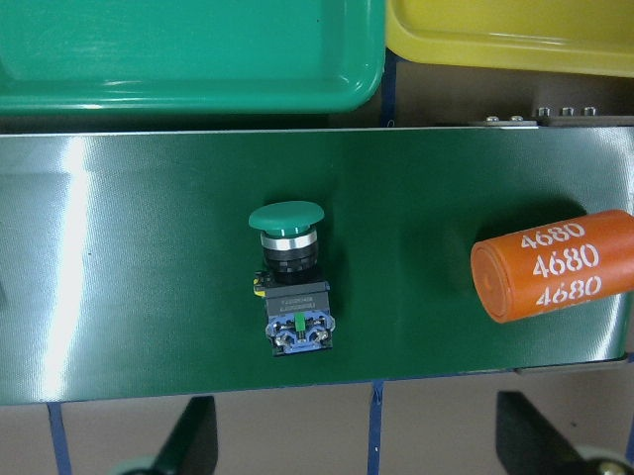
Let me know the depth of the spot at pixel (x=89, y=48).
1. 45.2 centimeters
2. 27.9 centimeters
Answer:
2.
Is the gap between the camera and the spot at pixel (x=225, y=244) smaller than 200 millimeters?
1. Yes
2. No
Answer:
2.
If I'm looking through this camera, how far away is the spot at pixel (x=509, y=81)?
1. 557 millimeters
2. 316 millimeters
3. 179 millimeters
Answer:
2.
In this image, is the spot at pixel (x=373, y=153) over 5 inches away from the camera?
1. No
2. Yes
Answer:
2.
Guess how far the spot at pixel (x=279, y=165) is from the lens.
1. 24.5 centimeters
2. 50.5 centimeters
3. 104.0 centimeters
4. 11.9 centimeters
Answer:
1.
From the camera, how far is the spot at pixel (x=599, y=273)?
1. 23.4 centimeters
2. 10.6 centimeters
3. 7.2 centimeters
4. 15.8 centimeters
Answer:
1.
